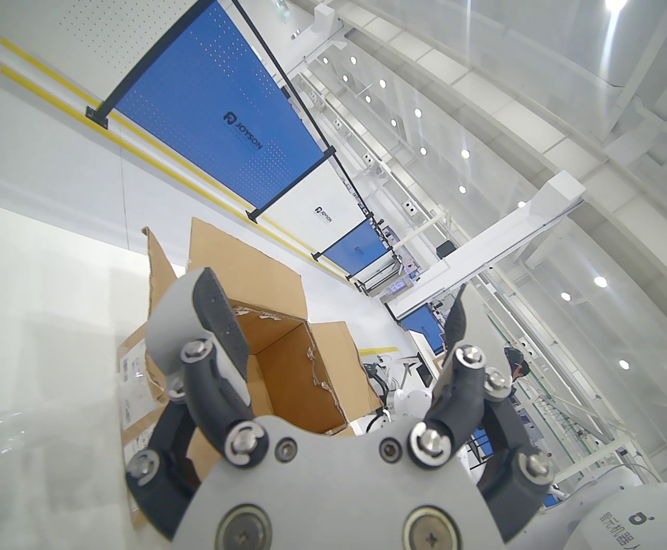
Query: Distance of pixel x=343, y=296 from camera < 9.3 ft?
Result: no
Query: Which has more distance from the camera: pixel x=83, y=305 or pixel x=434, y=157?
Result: It would be pixel x=434, y=157.
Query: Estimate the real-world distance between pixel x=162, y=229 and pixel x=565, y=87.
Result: Approximately 26.9 ft.
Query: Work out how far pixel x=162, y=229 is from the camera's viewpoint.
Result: About 4.9 ft from the camera.
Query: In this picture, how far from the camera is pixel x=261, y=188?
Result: 8.3 ft, roughly.
